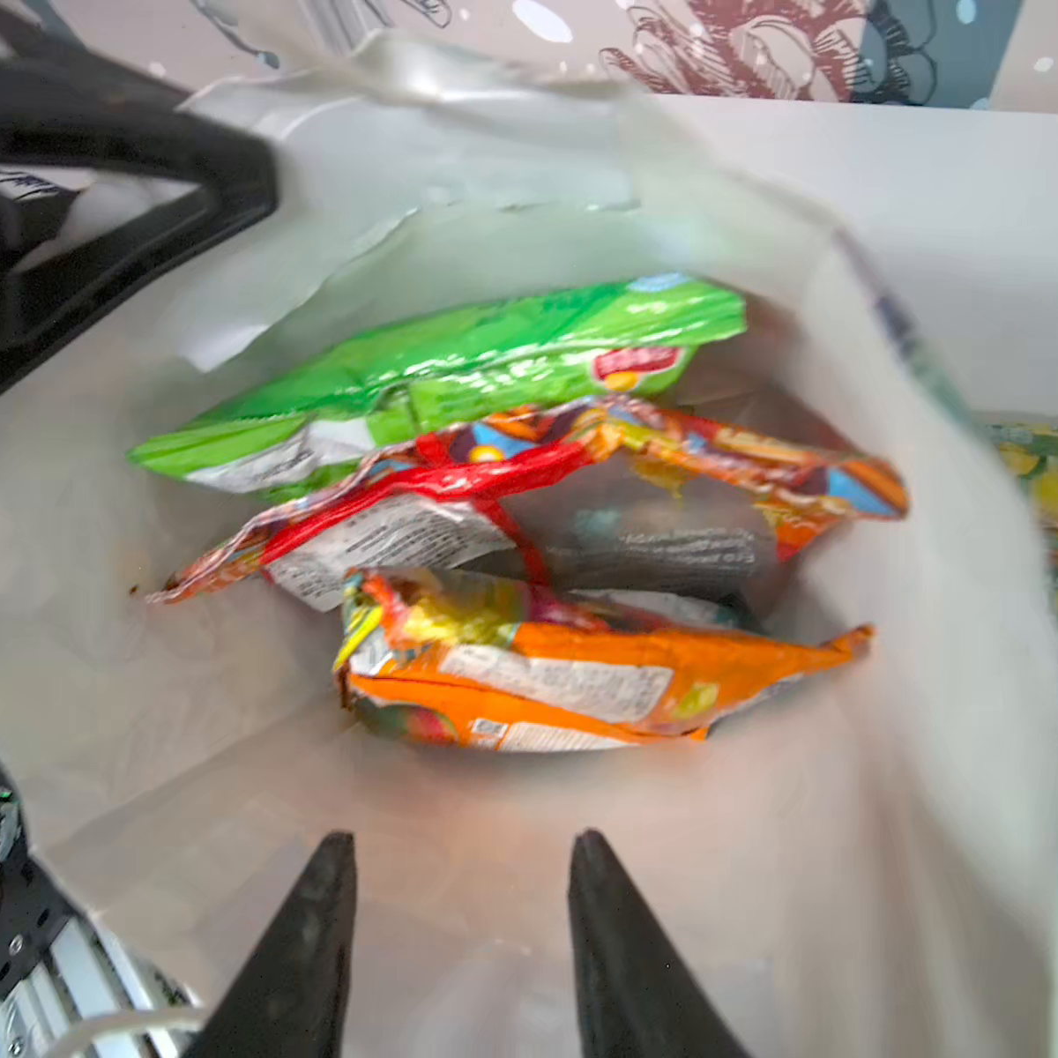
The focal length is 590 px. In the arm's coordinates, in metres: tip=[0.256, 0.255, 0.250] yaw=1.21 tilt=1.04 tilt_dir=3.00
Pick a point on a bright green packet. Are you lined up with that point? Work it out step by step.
Bright green packet: pixel (441, 365)
Where the gripper would land if it went straight down: (639, 890)
Error right in the picture ≈ -0.006 m
Error up in the picture ≈ 0.105 m
Picture right, in the arm's axes = (cos(yaw), sin(yaw)) = (cos(1.21), sin(1.21)) = (0.353, 0.936)
Picture up, in the arm's axes = (-sin(yaw), cos(yaw)) = (-0.936, 0.353)
Move = error right · picture right + error up · picture up = -0.006 · (0.353, 0.936) + 0.105 · (-0.936, 0.353) = (-0.100, 0.031) m
Goal = tip + move = (0.256, 0.255) + (-0.100, 0.031) = (0.156, 0.286) m
Length of the move = √((-0.100)² + 0.031²) = 0.105 m
Lined up (within 0.02 m)? 0.105 ≥ 0.02, so no
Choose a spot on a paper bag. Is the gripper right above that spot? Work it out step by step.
Paper bag: pixel (56, 567)
Where the gripper would land if it went straight down: (639, 890)
Error right in the picture ≈ -0.120 m
Error up in the picture ≈ 0.069 m
Picture right, in the arm's axes = (cos(yaw), sin(yaw)) = (cos(1.21), sin(1.21)) = (0.353, 0.936)
Picture up, in the arm's axes = (-sin(yaw), cos(yaw)) = (-0.936, 0.353)
Move = error right · picture right + error up · picture up = -0.120 · (0.353, 0.936) + 0.069 · (-0.936, 0.353) = (-0.107, -0.088) m
Goal = tip + move = (0.256, 0.255) + (-0.107, -0.088) = (0.149, 0.167) m
Length of the move = √((-0.107)² + (-0.088)²) = 0.139 m
Lined up (within 0.02 m)? 0.139 ≥ 0.02, so no
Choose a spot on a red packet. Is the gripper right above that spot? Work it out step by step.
Red packet: pixel (441, 476)
Where the gripper would land if it went straight down: (639, 890)
Error right in the picture ≈ -0.016 m
Error up in the picture ≈ 0.091 m
Picture right, in the arm's axes = (cos(yaw), sin(yaw)) = (cos(1.21), sin(1.21)) = (0.353, 0.936)
Picture up, in the arm's axes = (-sin(yaw), cos(yaw)) = (-0.936, 0.353)
Move = error right · picture right + error up · picture up = -0.016 · (0.353, 0.936) + 0.091 · (-0.936, 0.353) = (-0.091, 0.017) m
Goal = tip + move = (0.256, 0.255) + (-0.091, 0.017) = (0.165, 0.272) m
Length of the move = √((-0.091)² + 0.017²) = 0.093 m
Lined up (within 0.02 m)? 0.093 ≥ 0.02, so no
